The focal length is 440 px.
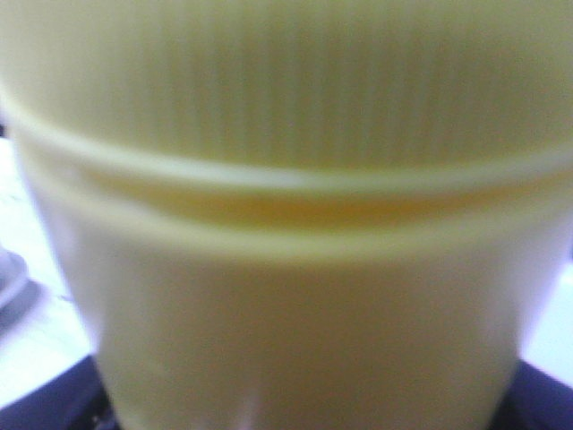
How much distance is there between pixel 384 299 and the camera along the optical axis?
0.14m

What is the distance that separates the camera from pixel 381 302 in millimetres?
143

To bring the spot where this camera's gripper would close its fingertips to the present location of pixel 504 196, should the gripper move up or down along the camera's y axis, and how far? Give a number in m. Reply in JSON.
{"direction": "up", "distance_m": 0.038}

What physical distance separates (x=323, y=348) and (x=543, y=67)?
0.33 meters

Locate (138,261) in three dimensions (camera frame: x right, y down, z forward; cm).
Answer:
(-8.9, 3.5, 27.0)

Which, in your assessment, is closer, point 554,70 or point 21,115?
point 554,70

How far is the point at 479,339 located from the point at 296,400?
105mm

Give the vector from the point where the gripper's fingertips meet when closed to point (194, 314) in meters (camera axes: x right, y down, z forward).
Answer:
(-0.036, 0.009, 0.049)

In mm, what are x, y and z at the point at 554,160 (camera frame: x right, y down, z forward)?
(204, -33, 335)

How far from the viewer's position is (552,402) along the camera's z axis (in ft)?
0.24

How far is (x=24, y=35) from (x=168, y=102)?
0.12 metres

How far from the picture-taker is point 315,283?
139mm

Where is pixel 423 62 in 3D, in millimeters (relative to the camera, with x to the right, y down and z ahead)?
(106, -108, 336)

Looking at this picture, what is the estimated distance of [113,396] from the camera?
0.07 meters

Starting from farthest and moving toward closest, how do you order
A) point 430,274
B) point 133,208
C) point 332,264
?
point 430,274
point 133,208
point 332,264

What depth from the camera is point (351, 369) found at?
9.5 centimetres

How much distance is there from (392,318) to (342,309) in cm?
1.6

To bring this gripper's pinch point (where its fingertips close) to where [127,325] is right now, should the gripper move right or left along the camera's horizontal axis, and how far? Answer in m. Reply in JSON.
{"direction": "left", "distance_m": 0.085}

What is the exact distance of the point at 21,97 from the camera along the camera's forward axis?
1.193ft

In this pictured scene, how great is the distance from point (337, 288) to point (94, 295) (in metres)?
0.18

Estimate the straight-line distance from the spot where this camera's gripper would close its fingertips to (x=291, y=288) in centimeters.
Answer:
1.7

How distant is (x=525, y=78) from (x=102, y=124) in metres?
0.33

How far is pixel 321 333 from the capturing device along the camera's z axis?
0.10 metres

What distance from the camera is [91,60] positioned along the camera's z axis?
349 mm

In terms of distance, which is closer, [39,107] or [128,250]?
[128,250]

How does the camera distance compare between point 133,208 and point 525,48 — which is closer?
point 133,208

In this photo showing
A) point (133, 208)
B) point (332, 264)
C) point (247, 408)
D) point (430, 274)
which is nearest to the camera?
point (247, 408)
